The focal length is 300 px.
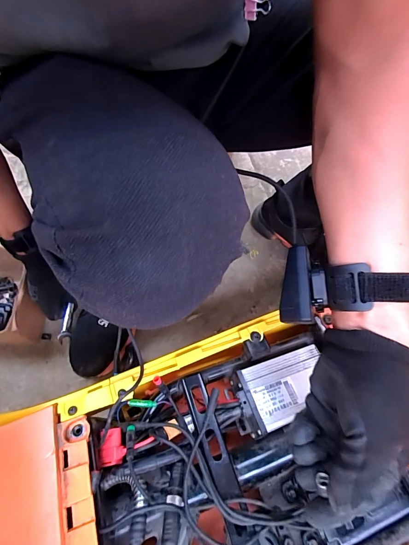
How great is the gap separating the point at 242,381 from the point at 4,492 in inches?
8.86

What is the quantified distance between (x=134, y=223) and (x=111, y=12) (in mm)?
165

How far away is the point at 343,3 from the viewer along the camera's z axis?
0.197 meters

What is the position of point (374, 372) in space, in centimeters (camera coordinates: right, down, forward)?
(11.6, 6.9, 20.9)

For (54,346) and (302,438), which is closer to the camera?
(302,438)

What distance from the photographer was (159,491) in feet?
0.981

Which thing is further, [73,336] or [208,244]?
[73,336]

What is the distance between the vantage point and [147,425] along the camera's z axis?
1.051ft

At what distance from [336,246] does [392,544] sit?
0.283m

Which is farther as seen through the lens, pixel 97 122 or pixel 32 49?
pixel 32 49

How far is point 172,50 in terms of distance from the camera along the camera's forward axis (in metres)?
0.280

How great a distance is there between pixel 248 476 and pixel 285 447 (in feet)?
0.157

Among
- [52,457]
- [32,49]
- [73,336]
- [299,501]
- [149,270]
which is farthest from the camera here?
[73,336]

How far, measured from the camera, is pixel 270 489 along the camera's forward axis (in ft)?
1.032

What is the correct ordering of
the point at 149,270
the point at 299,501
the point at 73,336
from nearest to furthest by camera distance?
the point at 149,270 < the point at 299,501 < the point at 73,336

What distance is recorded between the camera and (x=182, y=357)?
13.38 inches

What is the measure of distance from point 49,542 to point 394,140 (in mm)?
390

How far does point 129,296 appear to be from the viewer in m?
0.155

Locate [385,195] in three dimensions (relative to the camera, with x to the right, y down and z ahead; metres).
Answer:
(0.127, -0.054, 0.214)

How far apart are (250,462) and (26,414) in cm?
22.7

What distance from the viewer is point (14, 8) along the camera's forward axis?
197 mm

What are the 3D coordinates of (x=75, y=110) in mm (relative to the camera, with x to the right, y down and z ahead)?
(-76, -96, 181)

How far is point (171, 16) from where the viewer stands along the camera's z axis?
0.224 meters
